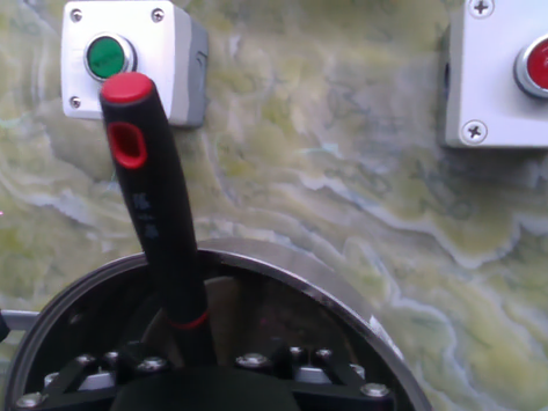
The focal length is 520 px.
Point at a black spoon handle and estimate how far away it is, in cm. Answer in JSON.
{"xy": [137, 126], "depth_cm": 17.5}
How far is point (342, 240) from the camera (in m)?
0.362
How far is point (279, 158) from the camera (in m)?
0.367
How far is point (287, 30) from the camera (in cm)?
35.7
